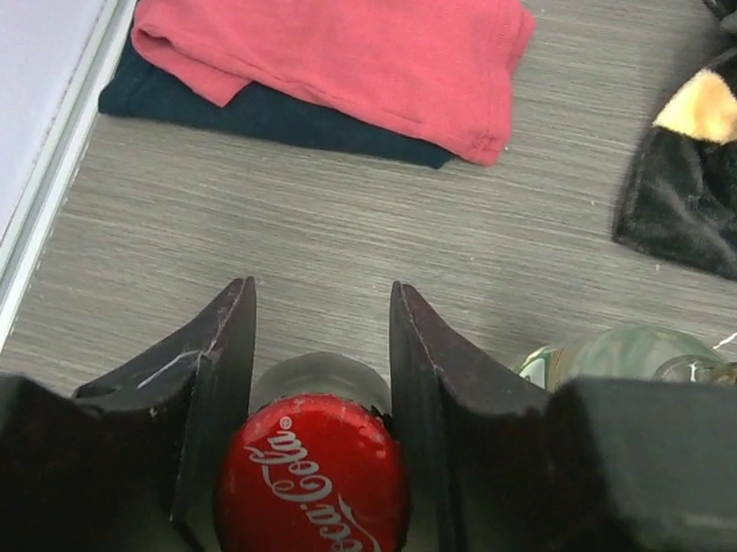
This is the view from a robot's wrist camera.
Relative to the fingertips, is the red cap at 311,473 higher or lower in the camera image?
Lower
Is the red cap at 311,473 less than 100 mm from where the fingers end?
Yes
